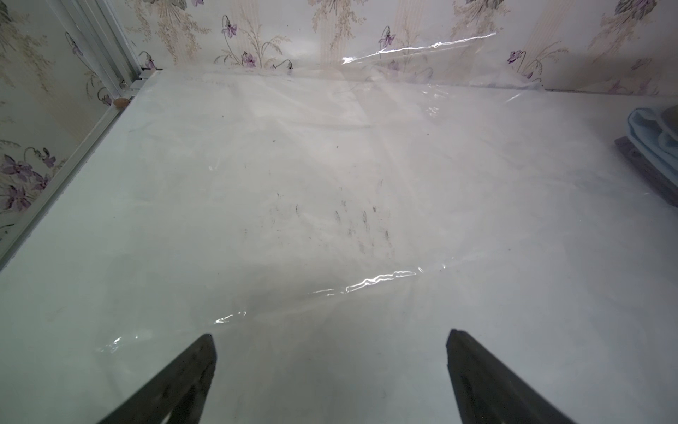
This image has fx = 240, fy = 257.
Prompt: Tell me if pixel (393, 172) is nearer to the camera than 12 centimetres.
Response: no

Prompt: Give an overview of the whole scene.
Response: Two dark gripper fingers reach in from the bottom over a white surface covered by clear, glossy plastic with some small dark marks near the middle. Behind it is a wall with purple-flowered wallpaper, and some folded fabric sits at the right edge.

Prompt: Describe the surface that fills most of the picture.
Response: It is a flat white surface with a shiny, clear plastic sheet or bag lying over it.

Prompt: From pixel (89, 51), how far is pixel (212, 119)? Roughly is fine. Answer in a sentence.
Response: Going straight from pixel (89, 51) to pixel (212, 119) covers 19 centimetres.

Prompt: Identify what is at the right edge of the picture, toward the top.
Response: It looks like a small stack of folded cloth, light blue with a darker grey or purplish layer beneath.

